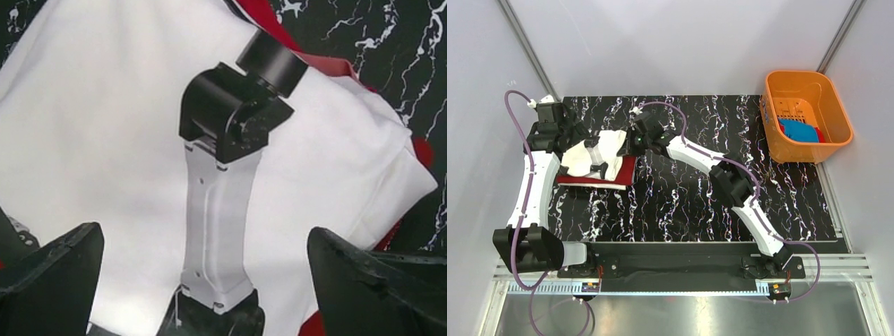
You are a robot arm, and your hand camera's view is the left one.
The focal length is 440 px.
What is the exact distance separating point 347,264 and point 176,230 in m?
0.160

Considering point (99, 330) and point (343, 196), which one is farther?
point (99, 330)

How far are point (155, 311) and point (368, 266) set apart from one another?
169mm

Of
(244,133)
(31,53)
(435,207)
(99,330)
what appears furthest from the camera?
(435,207)

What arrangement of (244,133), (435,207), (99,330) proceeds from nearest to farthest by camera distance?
(244,133) → (99,330) → (435,207)

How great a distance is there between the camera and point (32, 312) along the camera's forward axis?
0.090 metres

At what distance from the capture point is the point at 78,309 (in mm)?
120

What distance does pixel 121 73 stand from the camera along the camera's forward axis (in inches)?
9.75

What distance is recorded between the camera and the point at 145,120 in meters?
0.253

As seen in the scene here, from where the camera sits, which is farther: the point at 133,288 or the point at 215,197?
the point at 215,197

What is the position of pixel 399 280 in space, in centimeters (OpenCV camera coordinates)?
(3.9, 2.4, 9.6)

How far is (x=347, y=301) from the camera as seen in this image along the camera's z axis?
0.354ft

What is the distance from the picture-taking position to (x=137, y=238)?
0.248 meters

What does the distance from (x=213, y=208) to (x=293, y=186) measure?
5.2 cm

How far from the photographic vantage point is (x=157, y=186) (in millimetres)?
254

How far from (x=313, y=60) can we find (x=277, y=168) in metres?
0.131

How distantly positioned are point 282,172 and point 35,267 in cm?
19.1

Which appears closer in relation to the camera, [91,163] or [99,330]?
[91,163]

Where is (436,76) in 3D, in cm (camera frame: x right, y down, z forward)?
(21.0, -9.0, 44.2)

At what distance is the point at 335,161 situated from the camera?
10.89 inches

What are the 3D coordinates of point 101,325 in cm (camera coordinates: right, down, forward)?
(-6.9, 8.8, 24.3)

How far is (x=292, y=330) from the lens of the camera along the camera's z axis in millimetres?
266

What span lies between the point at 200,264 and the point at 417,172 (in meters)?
0.152
